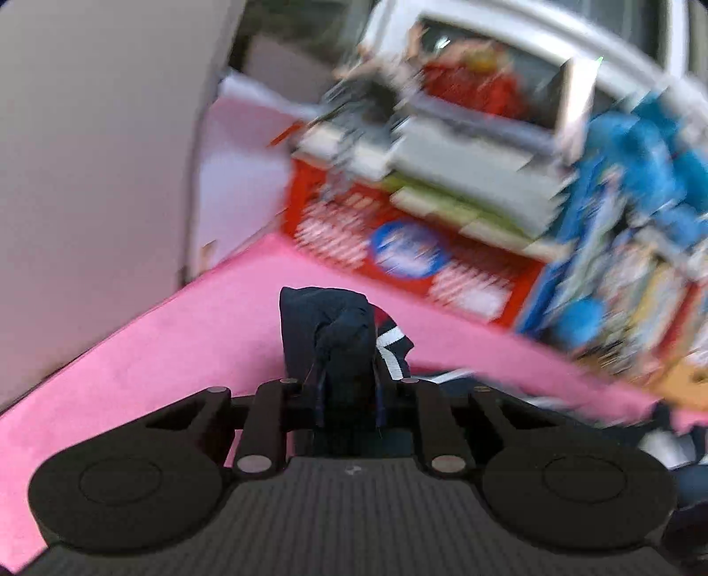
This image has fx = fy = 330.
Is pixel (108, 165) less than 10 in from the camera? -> yep
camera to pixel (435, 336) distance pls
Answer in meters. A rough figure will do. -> 0.36 m
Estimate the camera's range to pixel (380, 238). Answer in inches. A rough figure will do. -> 17 in
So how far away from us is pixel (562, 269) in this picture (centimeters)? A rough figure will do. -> 40 cm
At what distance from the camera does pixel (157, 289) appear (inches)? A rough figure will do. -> 10 in
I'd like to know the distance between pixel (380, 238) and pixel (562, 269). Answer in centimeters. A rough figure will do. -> 27 cm
